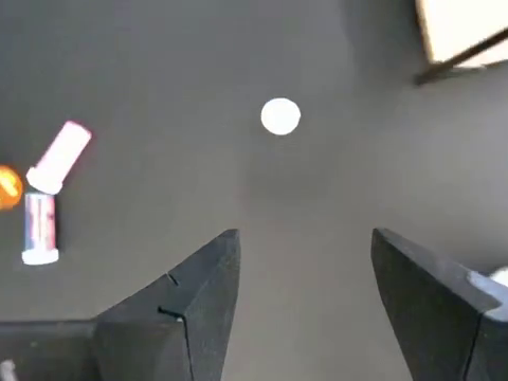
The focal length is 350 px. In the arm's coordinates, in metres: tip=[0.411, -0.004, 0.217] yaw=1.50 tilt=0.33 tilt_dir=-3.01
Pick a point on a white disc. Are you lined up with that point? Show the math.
White disc: at (280, 116)
Spot straight below the gripper: (307, 199)
Gap right in the picture ≈ -0.027 m
Gap up in the picture ≈ 0.077 m
Picture right, in the arm's axes = (cos(yaw), sin(yaw)) = (cos(1.50), sin(1.50)) = (0.071, 0.997)
Picture up, in the arm's axes = (-sin(yaw), cos(yaw)) = (-0.997, 0.071)
Move = gap right * picture right + gap up * picture up = -0.027 * (0.071, 0.997) + 0.077 * (-0.997, 0.071) = (-0.079, -0.021) m
New position = tip + move = (0.411, -0.004) + (-0.079, -0.021) = (0.332, -0.025) m
Length of the move = sqrt((-0.079)^2 + (-0.021)^2) = 0.082 m
Lined up (within 0.02 m)? 0.082 >= 0.02, so no
